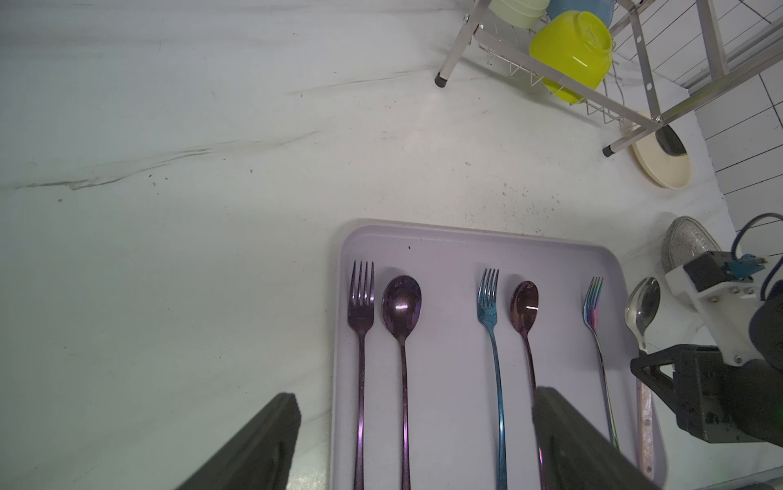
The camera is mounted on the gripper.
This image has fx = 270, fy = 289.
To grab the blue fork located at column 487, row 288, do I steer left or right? right
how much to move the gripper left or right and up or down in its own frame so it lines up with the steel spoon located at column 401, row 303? right by 0.4 cm, down by 7.2 cm
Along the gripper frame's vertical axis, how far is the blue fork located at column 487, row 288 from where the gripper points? down by 9.1 cm
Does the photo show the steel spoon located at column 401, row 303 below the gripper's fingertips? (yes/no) no
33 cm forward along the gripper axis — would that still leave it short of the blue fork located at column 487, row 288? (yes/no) no
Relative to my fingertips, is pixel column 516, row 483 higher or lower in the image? lower
